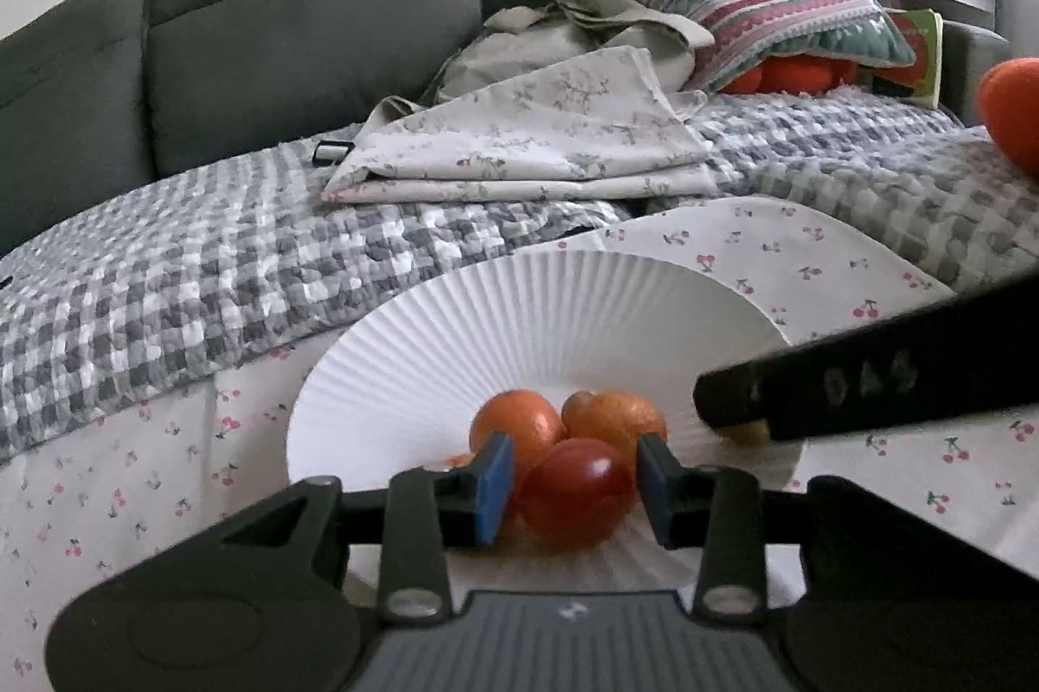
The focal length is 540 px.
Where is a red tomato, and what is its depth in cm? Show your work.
Location: (577, 495)
Endpoints: (537, 535), (619, 453)
Span in the image = sqrt((619 - 537)^2 + (535 - 453)^2) = 116 px
True span: about 3.6 cm
Depth = focal length * true span / span in the image = 540 * 3.6 / 116 = 16.8 cm
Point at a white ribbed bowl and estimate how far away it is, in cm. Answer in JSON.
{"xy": [391, 400], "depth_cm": 23.9}
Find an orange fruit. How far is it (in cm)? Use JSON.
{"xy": [613, 417], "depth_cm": 19.1}
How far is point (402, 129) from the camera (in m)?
0.523
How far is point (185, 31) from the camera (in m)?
0.606
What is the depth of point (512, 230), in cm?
36.5
